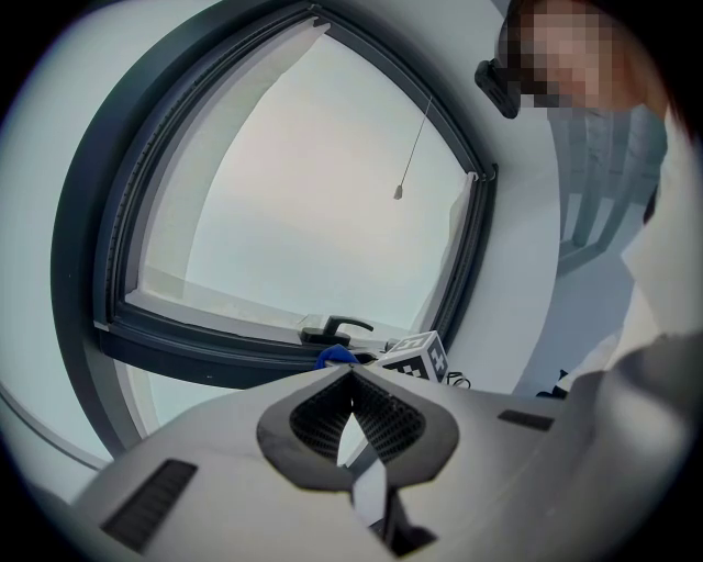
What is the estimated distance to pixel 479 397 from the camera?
57 mm

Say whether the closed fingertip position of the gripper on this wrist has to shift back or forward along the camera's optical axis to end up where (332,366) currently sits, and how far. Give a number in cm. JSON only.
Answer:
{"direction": "forward", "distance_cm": 16.2}

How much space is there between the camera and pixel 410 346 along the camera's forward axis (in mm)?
208

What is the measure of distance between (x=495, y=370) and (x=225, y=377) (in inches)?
26.50

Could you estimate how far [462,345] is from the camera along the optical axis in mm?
488

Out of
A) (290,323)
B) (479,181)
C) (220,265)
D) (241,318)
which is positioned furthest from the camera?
(479,181)

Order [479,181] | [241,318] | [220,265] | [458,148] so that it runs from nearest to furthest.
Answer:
1. [220,265]
2. [241,318]
3. [458,148]
4. [479,181]

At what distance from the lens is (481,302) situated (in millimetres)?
478

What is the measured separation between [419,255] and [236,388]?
0.543m

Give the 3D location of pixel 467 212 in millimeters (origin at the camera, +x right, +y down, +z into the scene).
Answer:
(449, -271, 531)

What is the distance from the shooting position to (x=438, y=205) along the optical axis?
1.544ft

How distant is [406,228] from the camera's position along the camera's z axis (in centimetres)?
42.4

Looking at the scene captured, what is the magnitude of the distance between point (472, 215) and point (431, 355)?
59.9 cm

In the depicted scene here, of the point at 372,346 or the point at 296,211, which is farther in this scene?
the point at 372,346

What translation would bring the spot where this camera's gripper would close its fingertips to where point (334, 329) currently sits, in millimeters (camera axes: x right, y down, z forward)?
(-41, 48, 239)

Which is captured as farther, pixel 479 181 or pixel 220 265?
pixel 479 181

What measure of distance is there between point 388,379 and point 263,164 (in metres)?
0.347

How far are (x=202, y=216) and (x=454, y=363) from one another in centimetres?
77.0

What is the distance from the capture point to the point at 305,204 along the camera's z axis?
0.290m

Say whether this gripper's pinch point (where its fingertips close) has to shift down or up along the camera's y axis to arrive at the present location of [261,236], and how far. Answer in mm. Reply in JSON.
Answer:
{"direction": "up", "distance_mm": 135}

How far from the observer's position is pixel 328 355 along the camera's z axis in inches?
10.99

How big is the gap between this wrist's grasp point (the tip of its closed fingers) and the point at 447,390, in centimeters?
5.9

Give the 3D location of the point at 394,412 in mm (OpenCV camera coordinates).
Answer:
(22, 63, 67)

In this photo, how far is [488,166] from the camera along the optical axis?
45.0 cm

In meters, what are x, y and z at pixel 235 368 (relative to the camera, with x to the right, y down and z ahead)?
(-0.188, 0.141, 0.225)

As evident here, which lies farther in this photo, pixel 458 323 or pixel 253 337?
pixel 458 323

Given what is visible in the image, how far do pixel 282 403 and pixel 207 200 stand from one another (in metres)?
0.313
